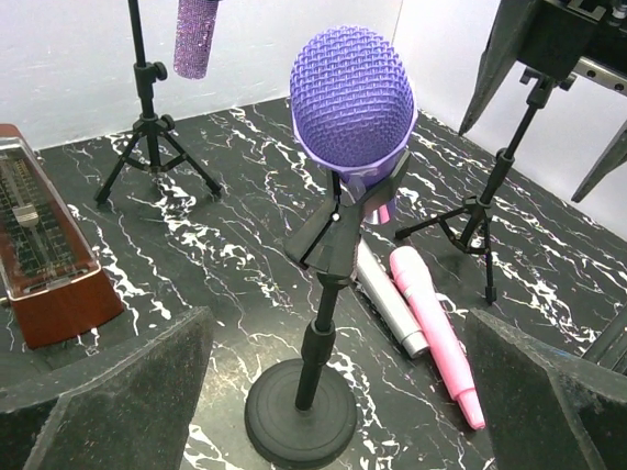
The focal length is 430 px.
The horizontal offset in the image from the tool tip to the smooth violet microphone seen at (411, 272) is 8.6 centimetres to the right.
Measured at the fingertips, my distance to the silver-grey microphone seen at (374, 279) is 38.1 centimetres.
For the fingertips to be even with the smooth violet microphone seen at (411, 272), the arm must advance 25.6 centimetres.
